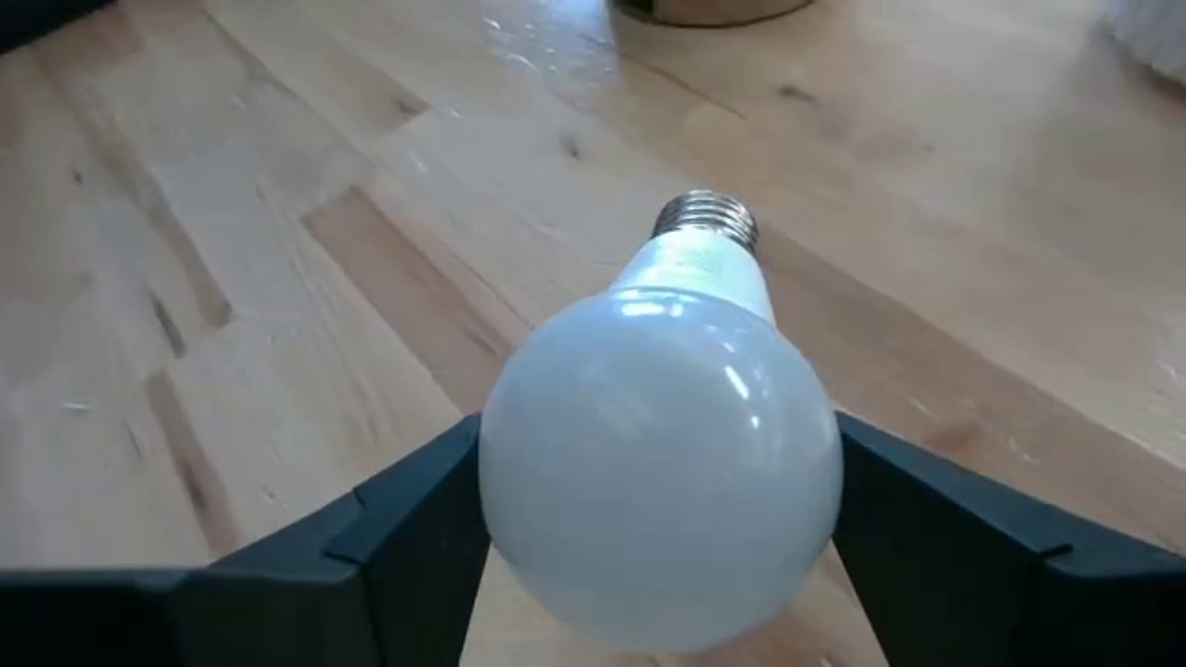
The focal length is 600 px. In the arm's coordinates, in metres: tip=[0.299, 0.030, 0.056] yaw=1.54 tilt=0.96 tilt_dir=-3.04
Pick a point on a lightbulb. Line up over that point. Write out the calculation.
Lightbulb: pixel (660, 462)
Going straight down, the gripper lands at: (661, 437)
Offset right in the image ≈ 0.002 m
Offset up in the image ≈ -0.016 m
Image right, in the arm's axes = (cos(yaw), sin(yaw)) = (cos(1.54), sin(1.54)) = (0.031, 1.000)
Image up, in the arm's axes = (-sin(yaw), cos(yaw)) = (-1.000, 0.031)
Move = offset right * image right + offset up * image up = 0.002 * (0.031, 1.000) + (-0.016) * (-1.000, 0.031) = (0.016, 0.002) m
Goal = tip + move = (0.299, 0.030) + (0.016, 0.002) = (0.315, 0.032) m
Distance to move = sqrt(0.016^2 + 0.002^2) = 0.016 m
Lined up before the move (within 0.02 m)? 0.016 < 0.02, so yes
